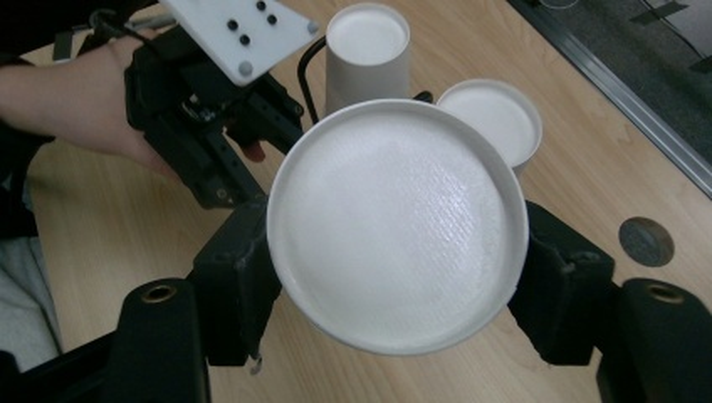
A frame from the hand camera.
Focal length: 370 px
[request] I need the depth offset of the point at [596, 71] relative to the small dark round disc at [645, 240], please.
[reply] ~845 mm
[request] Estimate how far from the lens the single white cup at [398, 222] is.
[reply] ~80 mm
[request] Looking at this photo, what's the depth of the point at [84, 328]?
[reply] ~326 mm
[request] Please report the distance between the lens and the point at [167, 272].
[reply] ~344 mm
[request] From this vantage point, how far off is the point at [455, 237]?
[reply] ~80 mm
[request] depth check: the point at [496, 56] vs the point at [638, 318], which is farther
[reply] The point at [496, 56]
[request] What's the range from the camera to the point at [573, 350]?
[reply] ~73 mm
